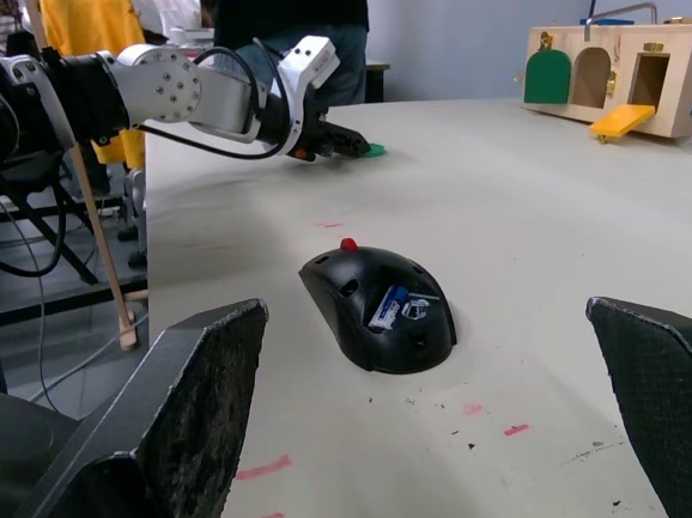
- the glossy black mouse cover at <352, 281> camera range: 24 centimetres.
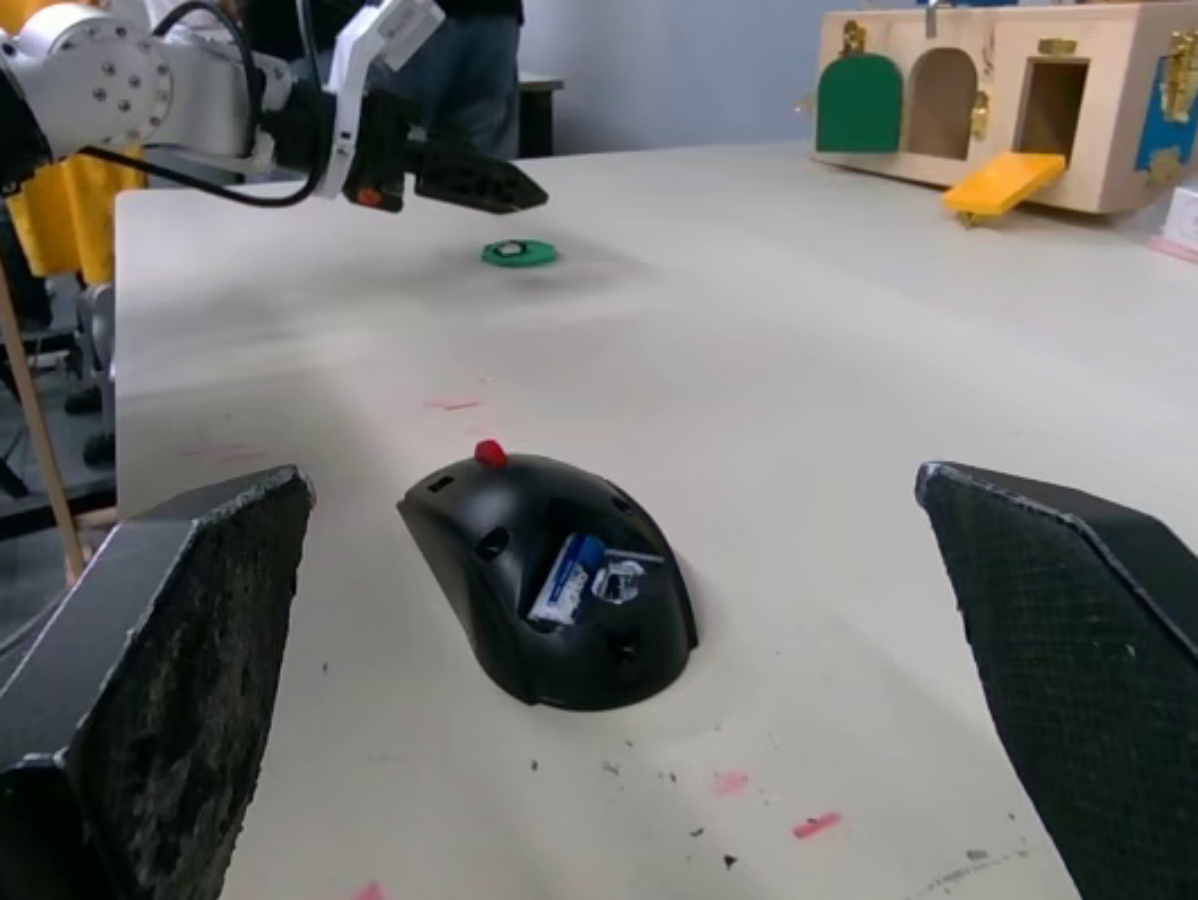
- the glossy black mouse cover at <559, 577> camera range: 23 centimetres.
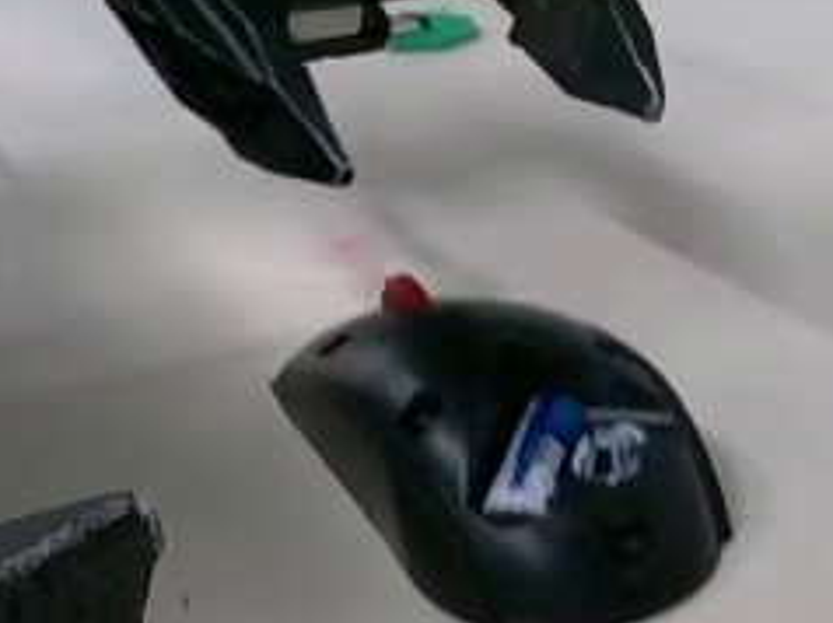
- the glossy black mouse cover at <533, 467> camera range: 24 centimetres.
